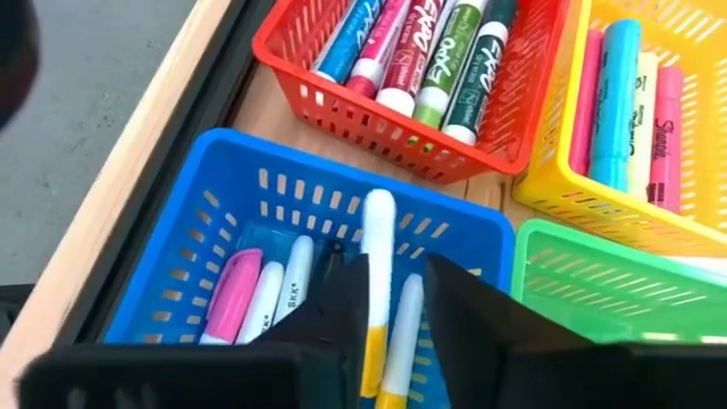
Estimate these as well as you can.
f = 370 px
need to line the fingers up with the blue bin seen at (228,216), which way, left or right?
Answer: left
